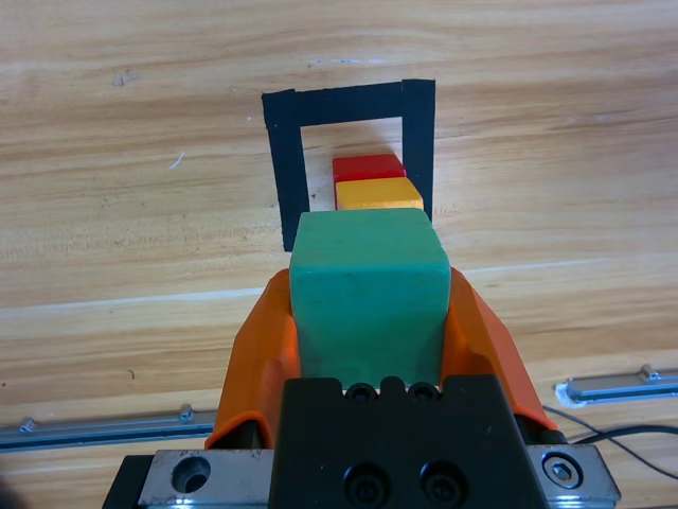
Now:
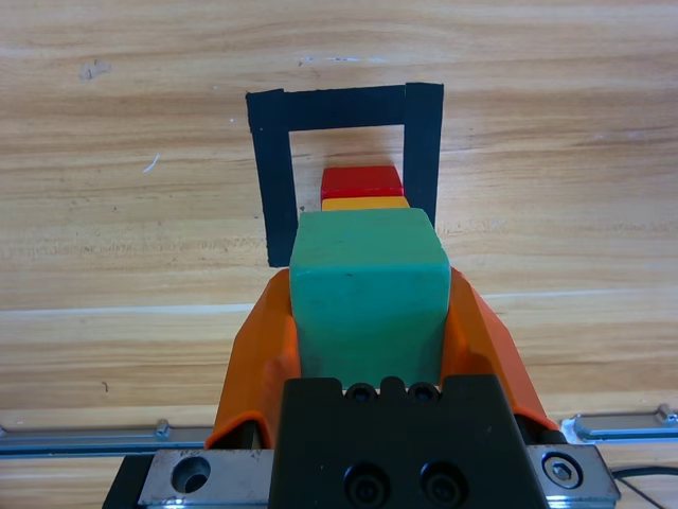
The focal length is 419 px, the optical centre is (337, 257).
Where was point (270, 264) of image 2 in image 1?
[285, 249]
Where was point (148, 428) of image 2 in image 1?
[173, 414]
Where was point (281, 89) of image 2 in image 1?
[292, 89]
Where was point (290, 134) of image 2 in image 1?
[302, 129]
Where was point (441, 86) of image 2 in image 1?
[433, 81]
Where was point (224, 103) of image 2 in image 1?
[242, 103]
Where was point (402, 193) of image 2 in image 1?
[404, 174]
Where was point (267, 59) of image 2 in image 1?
[280, 63]
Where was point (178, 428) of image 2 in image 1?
[201, 412]
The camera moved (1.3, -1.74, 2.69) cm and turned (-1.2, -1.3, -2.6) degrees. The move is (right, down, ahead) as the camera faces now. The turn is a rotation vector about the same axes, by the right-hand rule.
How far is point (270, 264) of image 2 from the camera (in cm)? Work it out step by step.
Same point in image 1: (285, 249)
Lens distortion: small
Without the rotation = (285, 249) rotated by (1.2, 1.3, 2.6) degrees = (295, 238)
Shift in y = 238 - 264 = -26 px
Pixels from centre = 238 - 257 = -19 px
Depth = (focal length * move down - pixels from centre * move ahead) / shift = (419 * (-1.74) - (-19) * 2.69) / (-26) = (-729.06 - (-51.11)) / (-26) = -677.95 / (-26) = 26.1 cm
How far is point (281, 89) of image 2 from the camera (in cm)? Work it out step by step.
Same point in image 1: (292, 89)
Lens distortion: small
Without the rotation = (292, 89) rotated by (1.2, 1.3, 2.6) degrees = (309, 77)
Shift in x = 309 - 281 = 28 px
Pixels from centre = 309 - 337 = -28 px
Depth = (focal length * move right - pixels from centre * move ahead) / shift = (419 * 1.3 - (-28) * 2.69) / 28 = (544.7 - (-75.32)) / 28 = 620.02 / 28 = 22.1 cm
